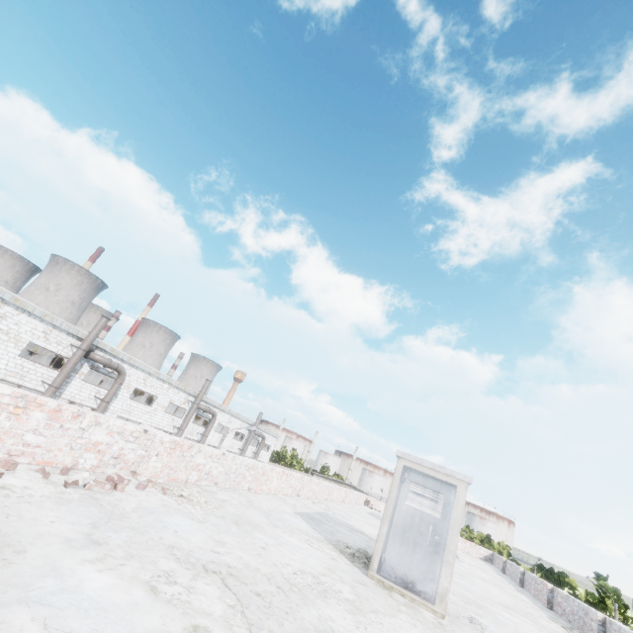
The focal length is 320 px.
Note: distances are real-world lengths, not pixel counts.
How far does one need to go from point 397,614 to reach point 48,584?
15.1 ft

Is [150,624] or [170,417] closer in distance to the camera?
[150,624]

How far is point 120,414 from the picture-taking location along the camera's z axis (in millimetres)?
26672

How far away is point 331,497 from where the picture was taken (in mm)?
17031

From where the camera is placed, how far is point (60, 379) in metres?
21.0

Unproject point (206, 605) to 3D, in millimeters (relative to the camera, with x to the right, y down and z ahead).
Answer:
(-976, 2560, 2801)

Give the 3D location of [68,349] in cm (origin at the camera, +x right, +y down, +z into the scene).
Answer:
(-1737, 232, 2219)

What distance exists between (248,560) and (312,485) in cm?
1113

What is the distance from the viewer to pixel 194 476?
7.17 meters

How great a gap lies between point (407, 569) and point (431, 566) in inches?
16.9

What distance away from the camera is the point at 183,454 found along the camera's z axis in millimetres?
6727

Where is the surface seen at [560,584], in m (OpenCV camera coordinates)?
(34.95, 38.36, 45.38)

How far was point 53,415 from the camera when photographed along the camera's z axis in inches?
171

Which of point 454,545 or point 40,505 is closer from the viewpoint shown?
point 40,505

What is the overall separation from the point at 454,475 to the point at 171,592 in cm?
535

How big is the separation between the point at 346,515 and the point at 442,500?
948cm

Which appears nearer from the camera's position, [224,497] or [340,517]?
[224,497]

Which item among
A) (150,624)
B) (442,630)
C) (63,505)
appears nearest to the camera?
(150,624)

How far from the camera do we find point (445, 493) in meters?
6.21

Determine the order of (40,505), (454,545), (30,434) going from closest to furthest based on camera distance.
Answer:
(40,505) → (30,434) → (454,545)

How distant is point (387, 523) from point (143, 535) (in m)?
4.52

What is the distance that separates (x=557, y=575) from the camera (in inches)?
1845

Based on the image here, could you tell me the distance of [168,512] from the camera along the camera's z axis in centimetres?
469
